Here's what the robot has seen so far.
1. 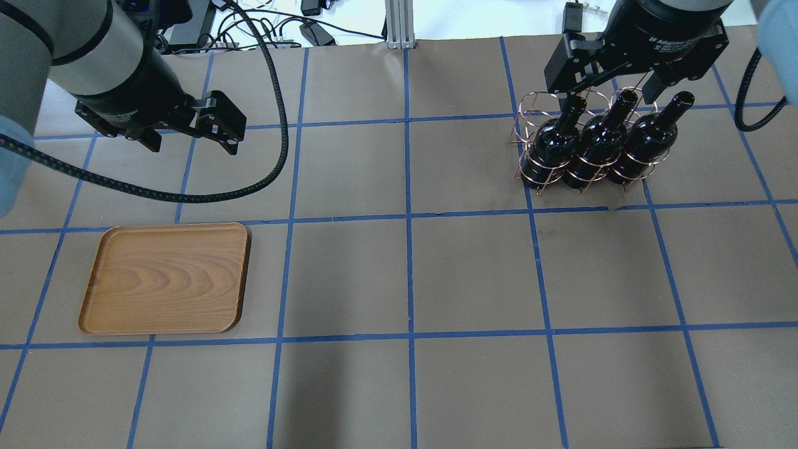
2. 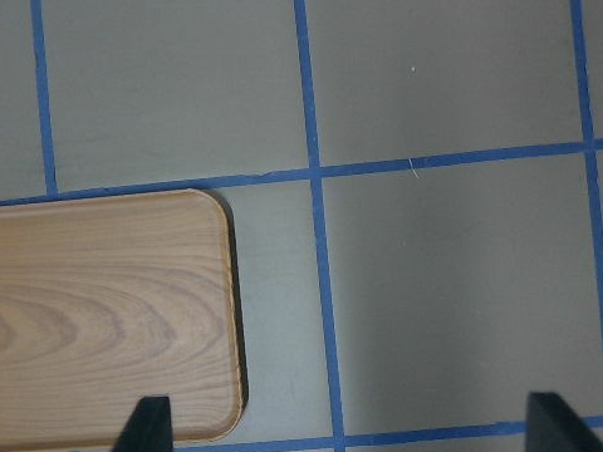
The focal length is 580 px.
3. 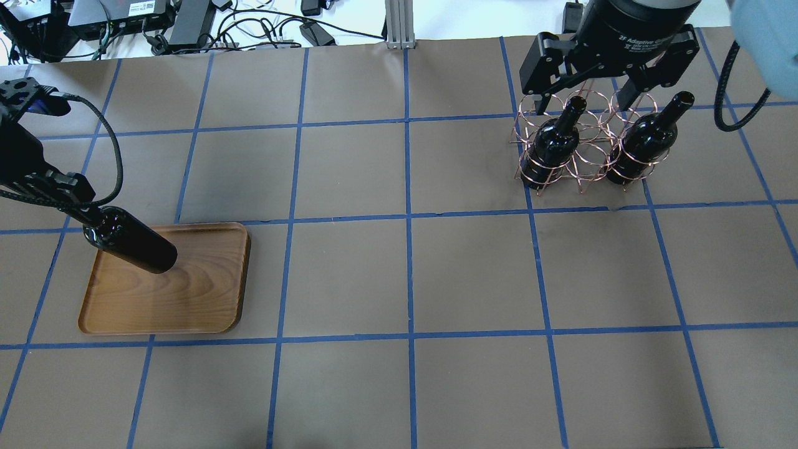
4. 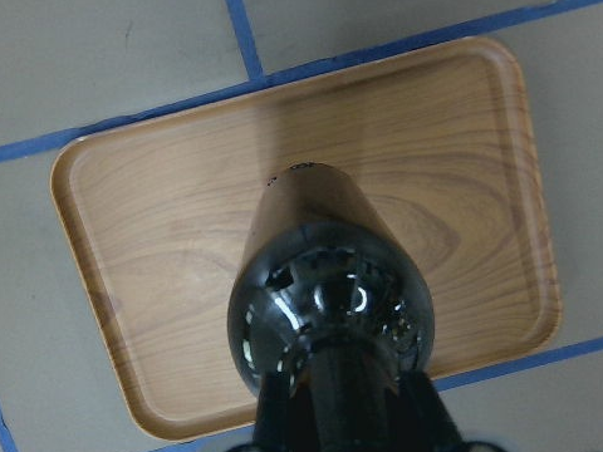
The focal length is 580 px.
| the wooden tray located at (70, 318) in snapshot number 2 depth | 21.1 in |
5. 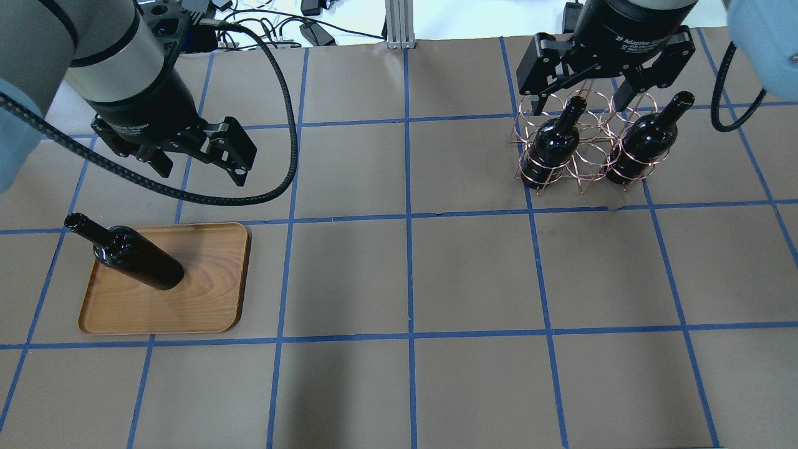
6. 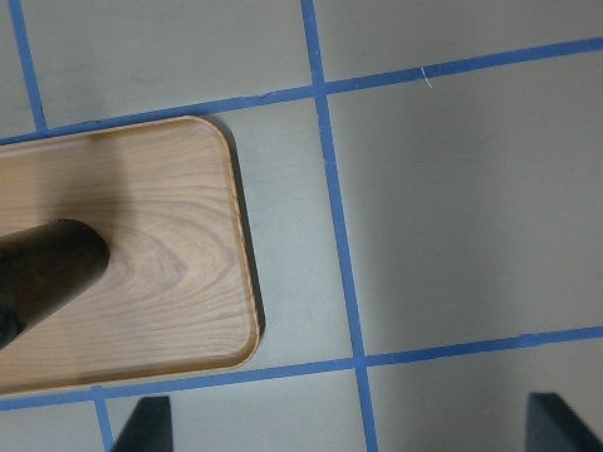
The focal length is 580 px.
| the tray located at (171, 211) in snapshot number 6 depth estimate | 19.9 in |
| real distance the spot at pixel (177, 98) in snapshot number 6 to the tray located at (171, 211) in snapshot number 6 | 3.8 in |
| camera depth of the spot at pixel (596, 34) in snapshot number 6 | 18.0 in |
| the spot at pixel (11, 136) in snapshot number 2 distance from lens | 21.2 in |
